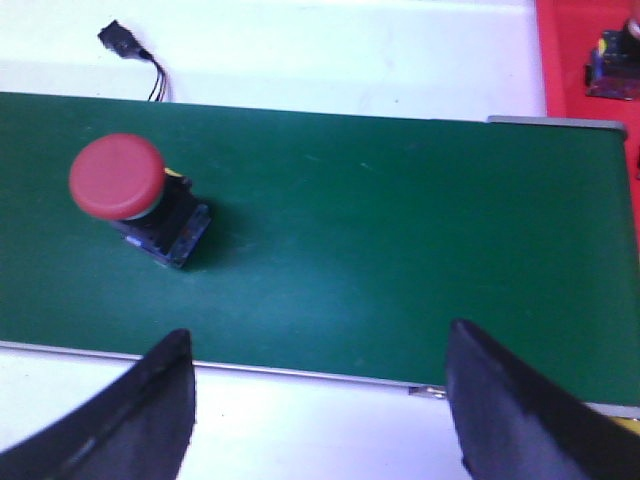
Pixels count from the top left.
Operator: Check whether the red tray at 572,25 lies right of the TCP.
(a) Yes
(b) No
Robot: (a) Yes
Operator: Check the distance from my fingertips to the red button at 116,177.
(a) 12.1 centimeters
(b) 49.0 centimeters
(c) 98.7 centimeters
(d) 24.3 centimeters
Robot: (a) 12.1 centimeters
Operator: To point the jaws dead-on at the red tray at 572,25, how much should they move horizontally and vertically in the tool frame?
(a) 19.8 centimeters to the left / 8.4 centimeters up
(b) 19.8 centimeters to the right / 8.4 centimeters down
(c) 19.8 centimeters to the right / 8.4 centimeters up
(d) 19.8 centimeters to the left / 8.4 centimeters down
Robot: (c) 19.8 centimeters to the right / 8.4 centimeters up
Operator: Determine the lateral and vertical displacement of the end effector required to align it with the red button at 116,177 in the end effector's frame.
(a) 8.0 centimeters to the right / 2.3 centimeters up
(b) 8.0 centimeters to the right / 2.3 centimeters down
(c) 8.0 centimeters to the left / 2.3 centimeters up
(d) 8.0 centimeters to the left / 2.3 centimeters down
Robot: (c) 8.0 centimeters to the left / 2.3 centimeters up
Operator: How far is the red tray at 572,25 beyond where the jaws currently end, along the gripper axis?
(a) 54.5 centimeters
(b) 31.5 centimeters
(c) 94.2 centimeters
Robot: (b) 31.5 centimeters
